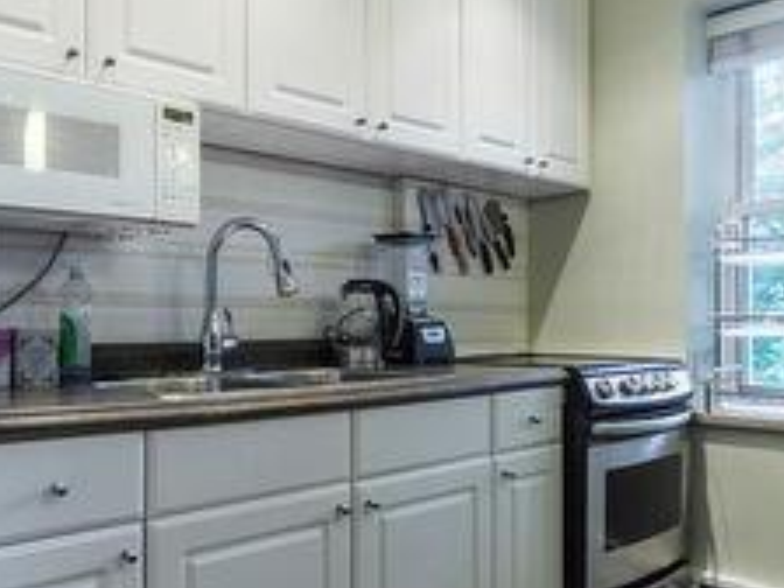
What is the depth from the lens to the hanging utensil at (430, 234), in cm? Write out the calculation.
Edge pixels: (422, 186), (438, 273)
Physical size across the view: about 31.6 cm
Size in pixels = sqrt((438 - 422)^2 + (273 - 186)^2) = 88 px
Focal length: about 790 px
Depth = focal length * physical size / size in pixels = 790 * 31.6 / 88 = 283.7 cm
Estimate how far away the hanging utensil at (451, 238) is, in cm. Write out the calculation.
Edge pixels: (439, 190), (460, 274)
Physical size across the view: about 32.1 cm
Size in pixels = sqrt((460 - 439)^2 + (274 - 190)^2) = 87 px
Depth = focal length * physical size / size in pixels = 790 * 32.1 / 87 = 291.5 cm
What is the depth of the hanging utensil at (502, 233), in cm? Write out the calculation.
Edge pixels: (489, 197), (511, 265)
Physical size across the view: about 28.2 cm
Size in pixels = sqrt((511 - 489)^2 + (265 - 197)^2) = 71 px
Depth = focal length * physical size / size in pixels = 790 * 28.2 / 71 = 313.8 cm
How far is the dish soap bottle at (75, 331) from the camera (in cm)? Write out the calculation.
Edge pixels: (75, 263), (75, 383)
Physical size across the view: about 28.7 cm
Size in pixels = 383 - 263 = 120 px
Depth = focal length * physical size / size in pixels = 790 * 28.7 / 120 = 188.9 cm
